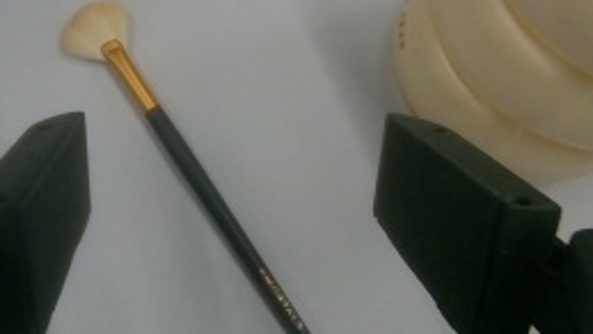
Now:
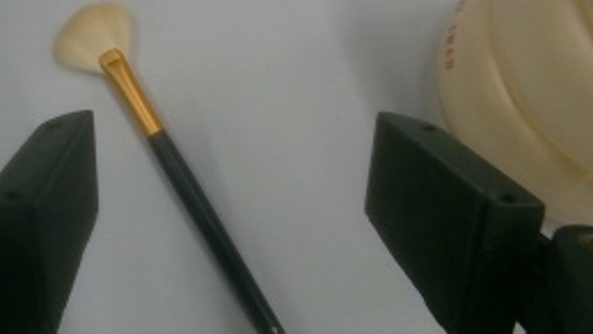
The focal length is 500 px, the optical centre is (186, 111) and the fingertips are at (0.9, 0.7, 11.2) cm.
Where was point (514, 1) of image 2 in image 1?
out of view
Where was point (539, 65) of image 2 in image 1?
[471, 35]
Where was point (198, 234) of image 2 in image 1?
[199, 204]
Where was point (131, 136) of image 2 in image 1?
[131, 115]
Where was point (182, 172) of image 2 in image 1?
[179, 145]
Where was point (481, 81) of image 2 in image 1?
[429, 56]
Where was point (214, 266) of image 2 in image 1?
[219, 238]
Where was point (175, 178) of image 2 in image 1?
[173, 150]
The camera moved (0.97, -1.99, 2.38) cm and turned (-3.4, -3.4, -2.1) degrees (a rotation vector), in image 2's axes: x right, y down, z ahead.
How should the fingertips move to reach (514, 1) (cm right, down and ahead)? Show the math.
Same point in image 1: out of view, so can't triangulate
Depth ~ 15.0 cm
Right of the camera = (x - centre x) * depth / focal length = (514 - 186) * 15.0 / 500 = 9.8 cm
Down from the camera = (y - centre y) * depth / focal length = (1 - 111) * 15.0 / 500 = -3.3 cm
From the fingertips = (right, down, depth) - fingertips = (9.8, -3.3, 15.0) - (0.9, 0.7, 11.2) = (8.9, -4.0, 3.8) cm
Would the fingertips close on that exact spot? no
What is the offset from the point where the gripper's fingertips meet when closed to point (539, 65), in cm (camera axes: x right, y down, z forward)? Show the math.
Same point in image 1: (471, 35)
Lens distortion: small
With the camera's turn undone = (471, 35) rotated by (3.4, 3.4, 2.1) degrees = (518, 13)
Parallax in y = 13 - 65 = -52 px
Pixels from centre = 13 - 111 = -98 px
Depth = (focal length * move down - pixels from centre * move ahead) / parallax = (500 * (-1.99) - (-98) * 2.38) / (-52) = (-995 - (-233.24)) / (-52) = -761.76 / (-52) = 14.6 cm
Right of the camera = (x - centre x) * depth / focal length = (539 - 186) * 14.6 / 500 = 10.3 cm
Down from the camera = (y - centre y) * depth / focal length = (65 - 111) * 14.6 / 500 = -1.3 cm
From the fingertips = (right, down, depth) - fingertips = (10.3, -1.3, 14.6) - (0.9, 0.7, 11.2) = (9.4, -2.0, 3.4) cm
Would the fingertips close on that exact spot? no
